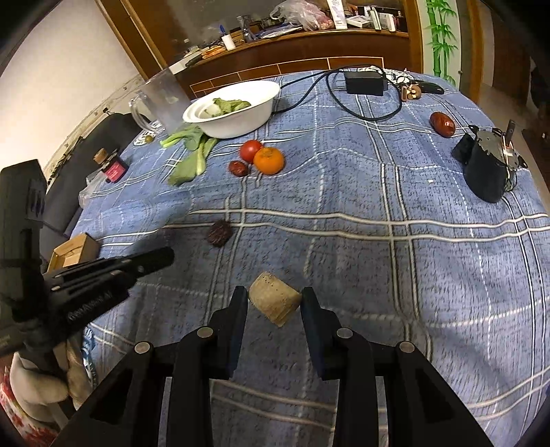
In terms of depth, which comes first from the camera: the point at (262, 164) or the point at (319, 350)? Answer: the point at (319, 350)
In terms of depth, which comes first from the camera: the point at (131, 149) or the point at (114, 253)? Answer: the point at (114, 253)
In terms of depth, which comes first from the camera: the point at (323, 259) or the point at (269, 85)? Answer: the point at (323, 259)
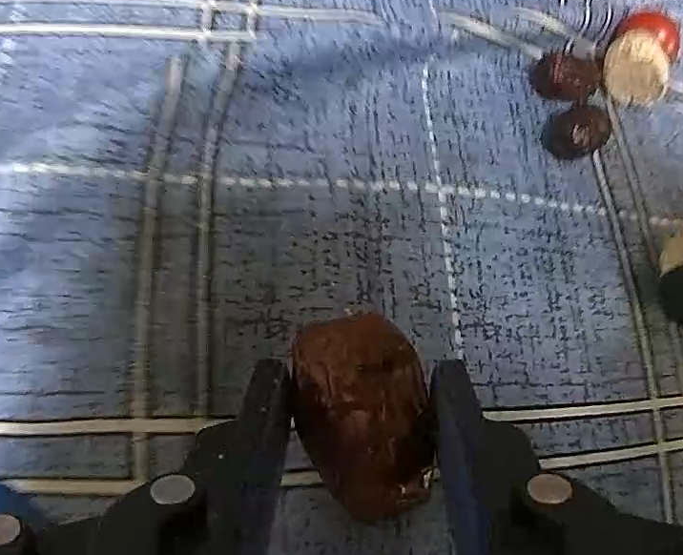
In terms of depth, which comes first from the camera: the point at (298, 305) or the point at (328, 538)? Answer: the point at (328, 538)
